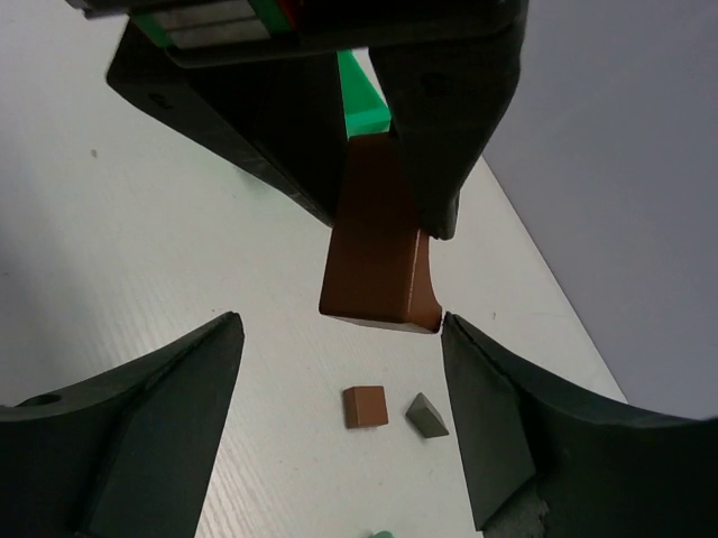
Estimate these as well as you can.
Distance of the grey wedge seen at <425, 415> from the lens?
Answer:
About 35.9 cm from the camera.
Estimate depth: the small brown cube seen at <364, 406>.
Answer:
Close to 33.4 cm.
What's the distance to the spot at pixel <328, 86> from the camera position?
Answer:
Somewhere near 12.7 cm.
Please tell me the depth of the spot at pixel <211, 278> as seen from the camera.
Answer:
32.0 cm, roughly.
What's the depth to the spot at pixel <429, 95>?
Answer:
The depth is 7.3 cm.
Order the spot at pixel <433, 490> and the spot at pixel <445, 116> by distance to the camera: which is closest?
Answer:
The spot at pixel <445, 116>, by the look of it.
